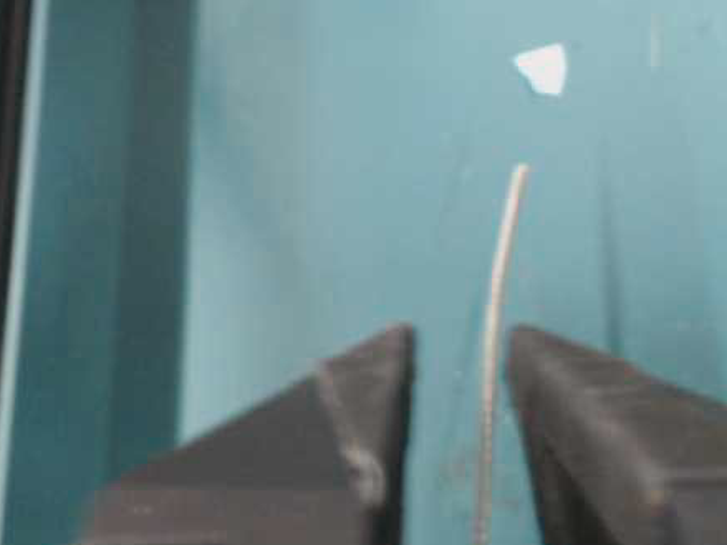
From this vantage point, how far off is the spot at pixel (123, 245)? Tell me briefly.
Roughly 215 millimetres from the viewpoint.
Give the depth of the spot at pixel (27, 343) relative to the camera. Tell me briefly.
Looks like 210 millimetres.
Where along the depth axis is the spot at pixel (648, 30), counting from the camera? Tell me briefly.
Somewhere near 223 millimetres.
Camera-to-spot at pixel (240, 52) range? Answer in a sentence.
The spot at pixel (240, 52) sits about 229 millimetres away.
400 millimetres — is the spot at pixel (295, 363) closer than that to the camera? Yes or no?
yes
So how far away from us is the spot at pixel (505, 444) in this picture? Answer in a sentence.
The depth is 197 millimetres.
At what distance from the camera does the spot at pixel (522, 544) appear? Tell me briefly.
Roughly 190 millimetres from the viewpoint.
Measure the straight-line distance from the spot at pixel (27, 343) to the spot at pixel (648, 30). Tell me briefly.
Roughly 140 millimetres in a straight line.
